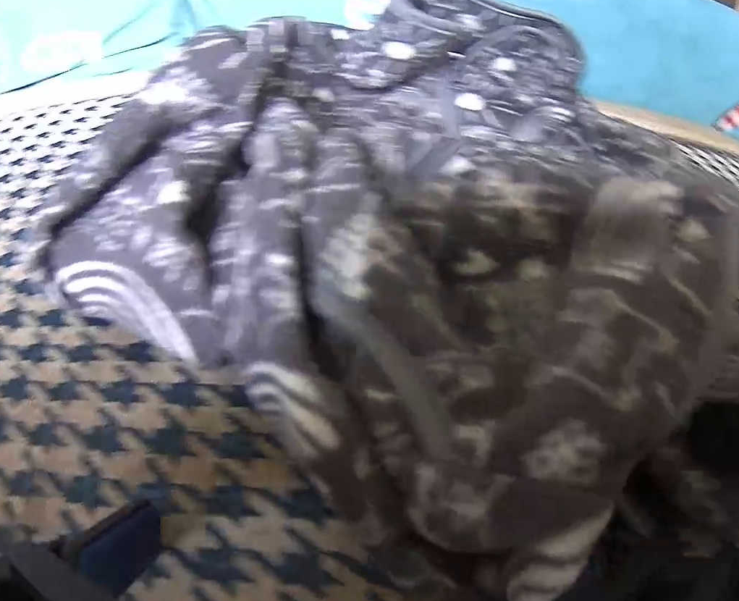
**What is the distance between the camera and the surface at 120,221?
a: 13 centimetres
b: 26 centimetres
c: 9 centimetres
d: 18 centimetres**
d

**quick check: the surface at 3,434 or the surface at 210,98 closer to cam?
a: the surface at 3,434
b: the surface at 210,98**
a

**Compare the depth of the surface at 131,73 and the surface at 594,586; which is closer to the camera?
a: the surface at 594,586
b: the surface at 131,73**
a

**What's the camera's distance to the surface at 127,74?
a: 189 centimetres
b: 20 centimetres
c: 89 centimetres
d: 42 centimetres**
d

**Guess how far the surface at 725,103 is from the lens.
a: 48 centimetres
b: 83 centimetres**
a

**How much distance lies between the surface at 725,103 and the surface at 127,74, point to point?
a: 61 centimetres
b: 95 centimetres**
a

